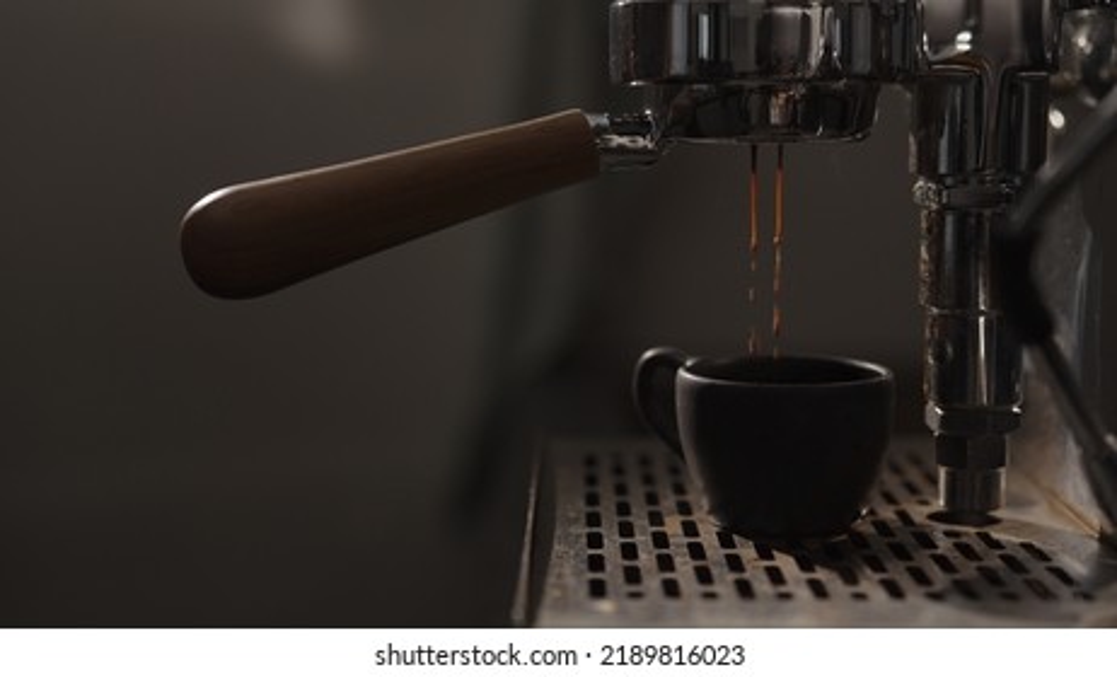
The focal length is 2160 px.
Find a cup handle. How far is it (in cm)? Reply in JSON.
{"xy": [658, 392], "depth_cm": 70.6}
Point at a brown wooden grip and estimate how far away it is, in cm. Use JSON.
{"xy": [375, 204], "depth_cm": 61.9}
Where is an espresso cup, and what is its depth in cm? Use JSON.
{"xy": [772, 436], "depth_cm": 64.6}
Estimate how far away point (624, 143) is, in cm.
66.5
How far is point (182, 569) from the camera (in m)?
0.80
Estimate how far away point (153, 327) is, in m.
0.81
